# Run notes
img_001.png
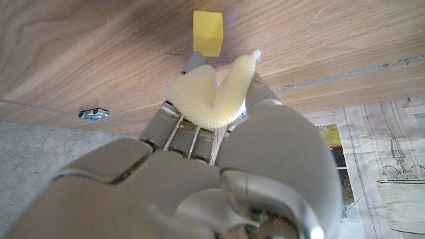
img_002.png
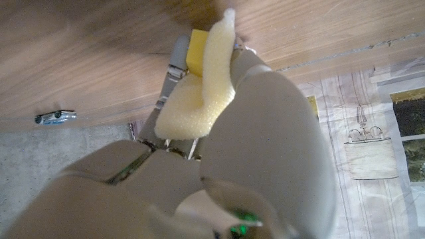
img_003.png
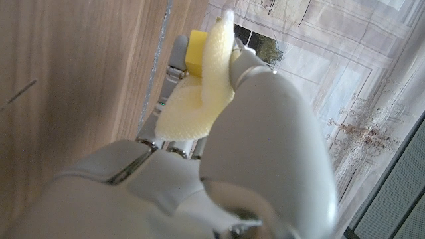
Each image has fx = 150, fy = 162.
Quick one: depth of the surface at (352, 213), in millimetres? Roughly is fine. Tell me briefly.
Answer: Looks like 608 millimeters.
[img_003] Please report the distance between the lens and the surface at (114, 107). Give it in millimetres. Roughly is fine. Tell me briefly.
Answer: 219 millimeters or so.
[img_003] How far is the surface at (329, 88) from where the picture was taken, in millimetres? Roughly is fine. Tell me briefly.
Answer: Depth: 523 millimeters.
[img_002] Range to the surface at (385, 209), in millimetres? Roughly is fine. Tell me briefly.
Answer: Somewhere near 443 millimeters.
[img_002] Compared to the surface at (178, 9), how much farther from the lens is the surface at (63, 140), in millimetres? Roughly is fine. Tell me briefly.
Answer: It's 446 millimeters farther away.
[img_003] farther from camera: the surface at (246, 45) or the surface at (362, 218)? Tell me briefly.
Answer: The surface at (362, 218) is further away.
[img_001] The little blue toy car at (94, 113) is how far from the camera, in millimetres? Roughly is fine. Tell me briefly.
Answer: Maybe 358 millimeters.
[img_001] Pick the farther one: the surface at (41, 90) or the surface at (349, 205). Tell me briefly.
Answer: The surface at (349, 205) is further away.
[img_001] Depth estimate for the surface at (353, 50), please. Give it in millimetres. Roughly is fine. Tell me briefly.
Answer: The surface at (353, 50) sits about 197 millimeters away.
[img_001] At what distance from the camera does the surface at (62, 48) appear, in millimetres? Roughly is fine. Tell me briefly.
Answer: 169 millimeters from the camera.
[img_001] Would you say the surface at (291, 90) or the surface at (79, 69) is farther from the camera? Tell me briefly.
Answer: Probably the surface at (291, 90).
